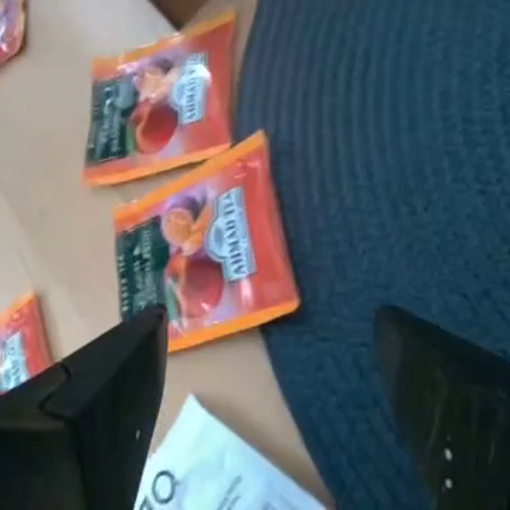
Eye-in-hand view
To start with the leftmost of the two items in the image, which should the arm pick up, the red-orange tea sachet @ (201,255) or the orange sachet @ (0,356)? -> The orange sachet.
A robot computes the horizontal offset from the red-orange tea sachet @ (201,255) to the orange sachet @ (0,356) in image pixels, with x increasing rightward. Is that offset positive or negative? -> Negative.
